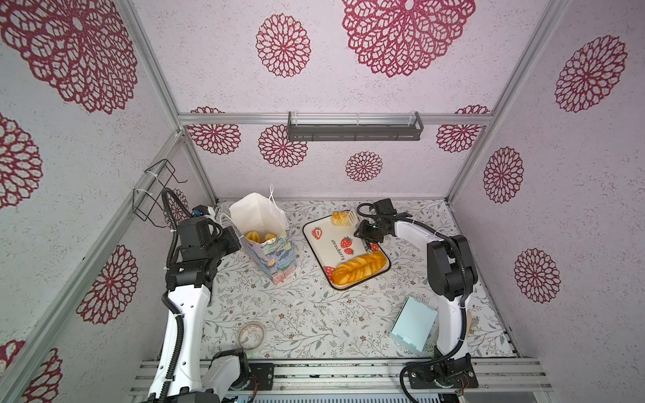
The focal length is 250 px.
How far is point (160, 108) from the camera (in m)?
0.879
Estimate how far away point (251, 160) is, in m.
1.108
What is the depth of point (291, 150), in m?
1.077
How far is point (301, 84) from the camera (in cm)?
86.5
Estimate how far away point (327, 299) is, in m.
0.922
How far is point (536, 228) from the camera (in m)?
0.796
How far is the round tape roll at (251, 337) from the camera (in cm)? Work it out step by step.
Actual span ≈ 8.8 cm
Edge pixels: (238, 337), (264, 337)
Span in the image = 264 - 238 = 26 px
Distance = focal length × actual span / span in the image = 250 × 8.8 / 26 = 84.6 cm
